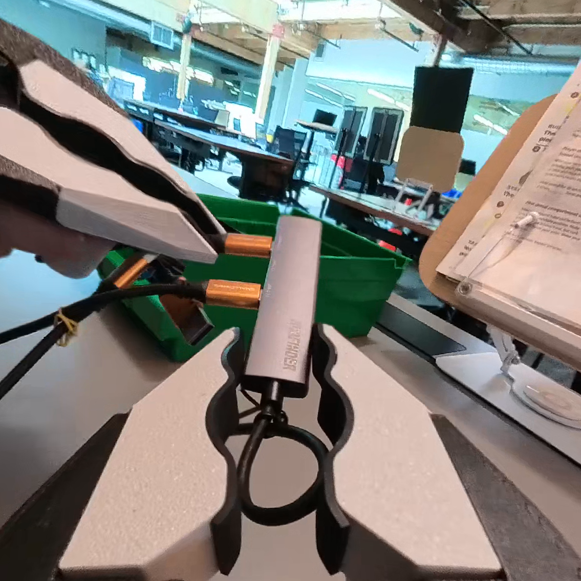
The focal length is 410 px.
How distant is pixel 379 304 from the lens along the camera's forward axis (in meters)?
0.492

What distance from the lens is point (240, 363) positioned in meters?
0.124

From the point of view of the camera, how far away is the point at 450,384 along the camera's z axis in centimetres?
44.3

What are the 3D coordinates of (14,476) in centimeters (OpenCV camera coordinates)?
(-14.4, 9.8, 19.5)

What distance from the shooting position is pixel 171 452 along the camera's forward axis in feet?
0.253

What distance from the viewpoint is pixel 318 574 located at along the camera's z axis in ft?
0.610

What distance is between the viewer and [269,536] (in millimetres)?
200

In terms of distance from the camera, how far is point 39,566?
0.179ft

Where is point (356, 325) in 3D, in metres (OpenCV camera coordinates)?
(0.076, 0.048, 0.484)

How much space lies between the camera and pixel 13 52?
181 mm

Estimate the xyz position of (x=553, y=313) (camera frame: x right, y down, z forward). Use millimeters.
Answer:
(219, 25, 354)

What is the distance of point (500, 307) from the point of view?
14.63 inches
